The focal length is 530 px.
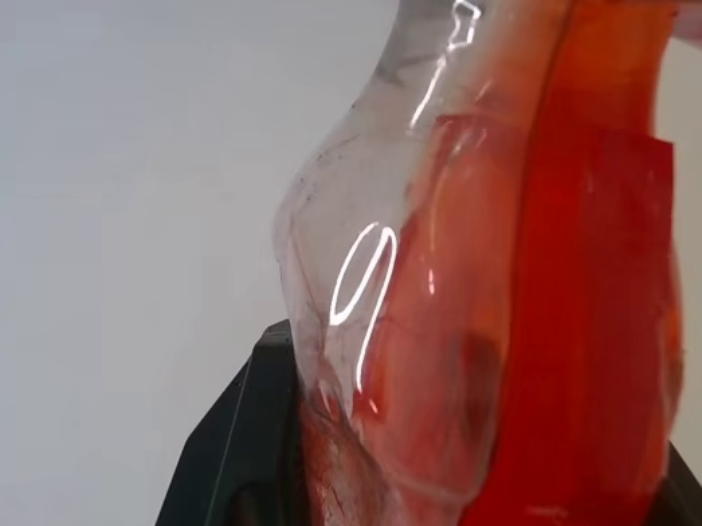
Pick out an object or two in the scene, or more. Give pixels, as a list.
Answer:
- bottle (494, 293)

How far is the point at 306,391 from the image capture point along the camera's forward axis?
0.236 ft

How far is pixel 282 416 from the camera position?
0.065m

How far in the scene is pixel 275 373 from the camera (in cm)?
7.1

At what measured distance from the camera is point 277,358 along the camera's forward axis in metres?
0.073

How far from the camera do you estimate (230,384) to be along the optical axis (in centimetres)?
7.1

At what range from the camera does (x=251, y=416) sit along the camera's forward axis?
0.216ft

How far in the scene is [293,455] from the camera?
2.60 inches
